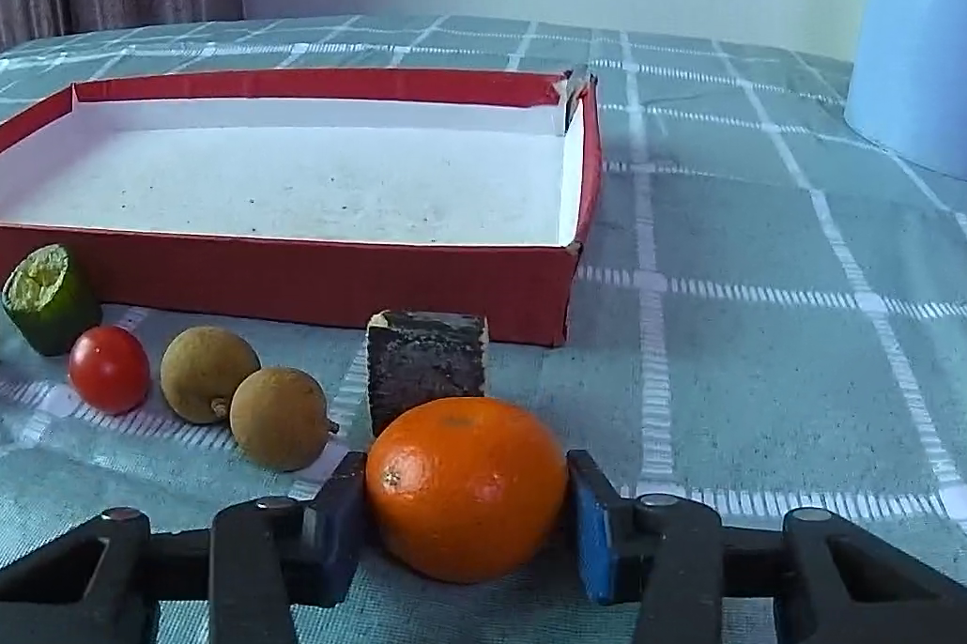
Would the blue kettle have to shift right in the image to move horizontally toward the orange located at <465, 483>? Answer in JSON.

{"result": "no"}

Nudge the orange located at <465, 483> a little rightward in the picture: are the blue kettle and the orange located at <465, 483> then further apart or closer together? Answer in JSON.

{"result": "closer together"}

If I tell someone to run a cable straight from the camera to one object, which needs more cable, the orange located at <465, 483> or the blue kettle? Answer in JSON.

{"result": "the blue kettle"}

